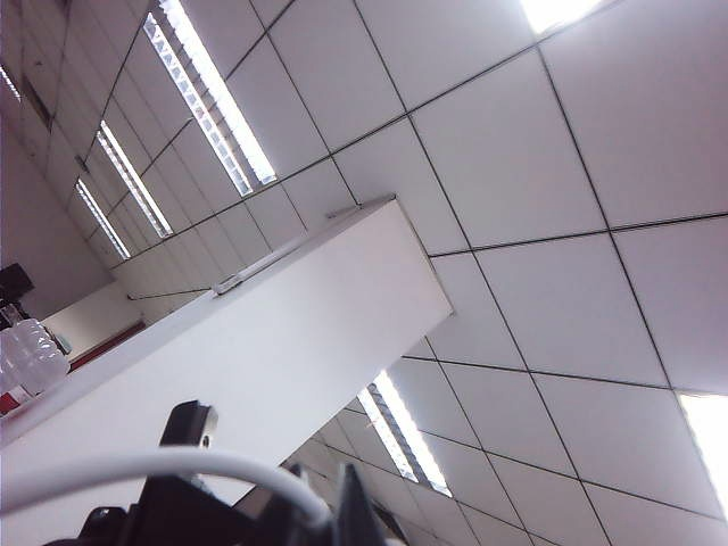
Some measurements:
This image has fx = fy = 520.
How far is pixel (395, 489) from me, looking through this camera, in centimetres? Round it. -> About 366 cm from the camera.
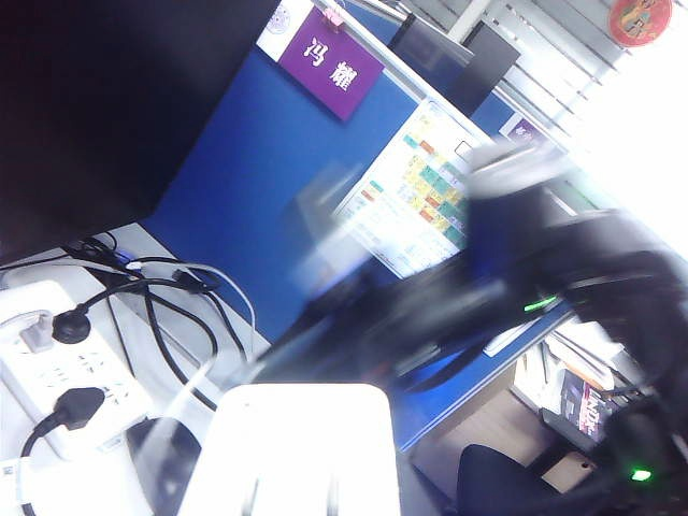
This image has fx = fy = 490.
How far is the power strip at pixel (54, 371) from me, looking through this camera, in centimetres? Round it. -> About 47 cm from the camera.
